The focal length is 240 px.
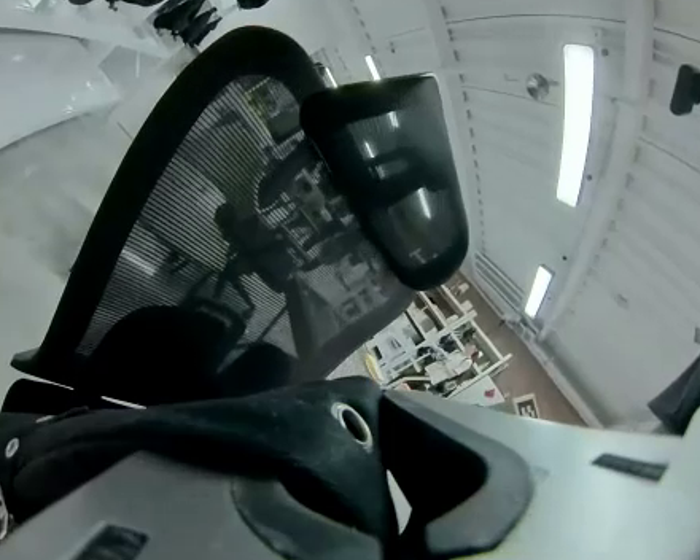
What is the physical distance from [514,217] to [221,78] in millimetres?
3671

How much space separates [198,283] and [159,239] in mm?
69

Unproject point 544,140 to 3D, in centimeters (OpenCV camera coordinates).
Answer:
(183.9, -134.3, 166.6)

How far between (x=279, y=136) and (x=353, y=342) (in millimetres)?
396

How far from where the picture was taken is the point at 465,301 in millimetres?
4454

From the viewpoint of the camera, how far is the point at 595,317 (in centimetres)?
212.3

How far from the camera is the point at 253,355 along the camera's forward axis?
35.9 centimetres

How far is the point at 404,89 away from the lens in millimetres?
194

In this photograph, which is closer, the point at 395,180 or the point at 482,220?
the point at 395,180

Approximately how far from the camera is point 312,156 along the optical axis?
257mm

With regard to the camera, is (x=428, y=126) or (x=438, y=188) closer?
(x=428, y=126)

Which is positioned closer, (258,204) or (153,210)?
(153,210)

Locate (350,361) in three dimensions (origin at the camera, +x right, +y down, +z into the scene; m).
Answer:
(0.000, 0.357, 1.018)

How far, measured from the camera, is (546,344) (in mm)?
3444

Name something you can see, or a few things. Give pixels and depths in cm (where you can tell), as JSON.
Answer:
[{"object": "headrest", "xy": [390, 175], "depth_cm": 28.1}, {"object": "metal eyelet", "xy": [355, 427]}]

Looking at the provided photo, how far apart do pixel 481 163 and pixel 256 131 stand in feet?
11.81

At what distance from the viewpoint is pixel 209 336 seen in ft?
0.99

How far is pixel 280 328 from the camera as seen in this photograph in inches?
14.53
